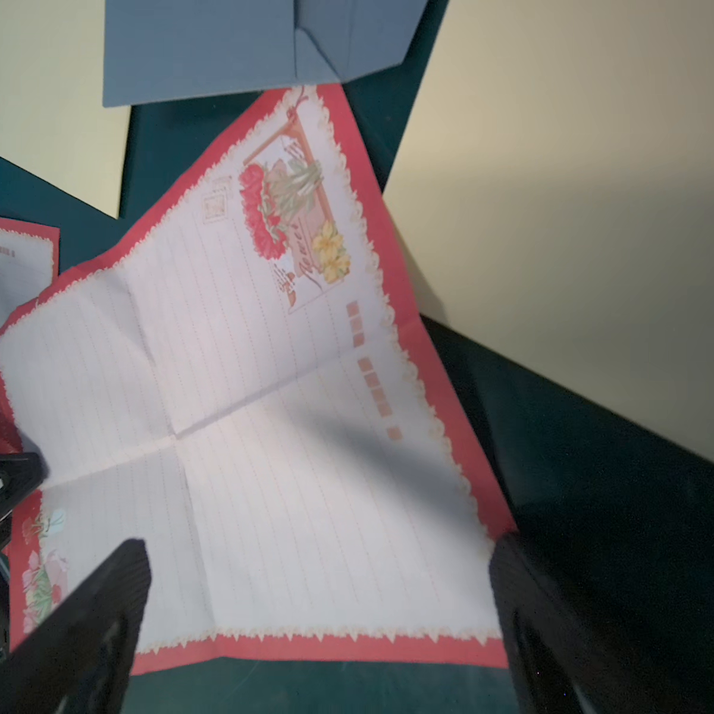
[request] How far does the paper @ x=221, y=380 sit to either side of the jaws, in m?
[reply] Left: 0.034 m.
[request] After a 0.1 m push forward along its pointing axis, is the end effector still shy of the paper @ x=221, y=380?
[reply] No.
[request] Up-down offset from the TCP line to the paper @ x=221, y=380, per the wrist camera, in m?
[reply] Up: 0.006 m.
